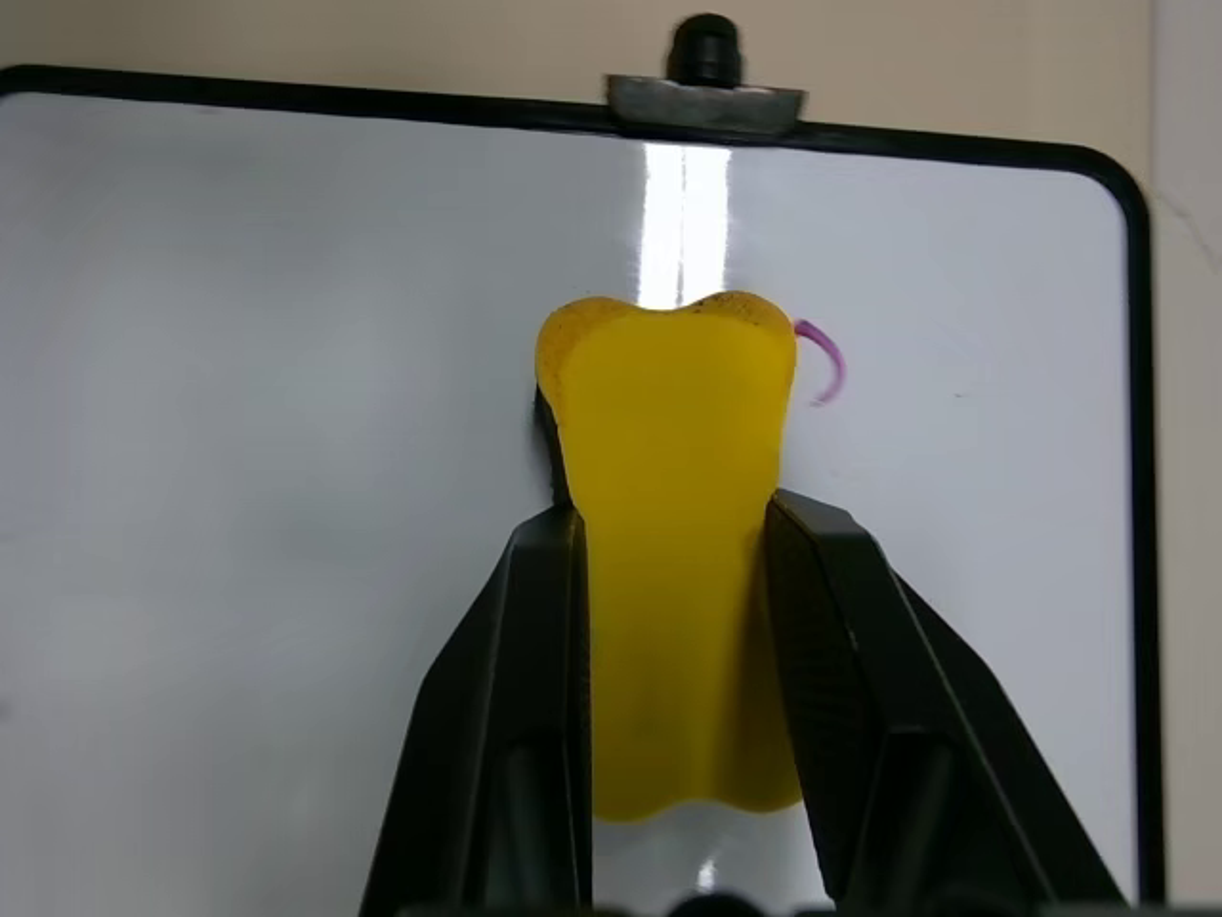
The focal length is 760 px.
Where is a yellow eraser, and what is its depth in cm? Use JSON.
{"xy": [669, 518], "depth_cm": 9.5}
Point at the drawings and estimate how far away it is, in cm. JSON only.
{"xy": [839, 365], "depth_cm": 12.3}
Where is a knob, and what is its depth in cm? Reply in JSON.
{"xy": [703, 48], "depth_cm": 12.0}
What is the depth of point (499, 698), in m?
0.063
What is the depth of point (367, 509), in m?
0.115
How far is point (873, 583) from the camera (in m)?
0.074
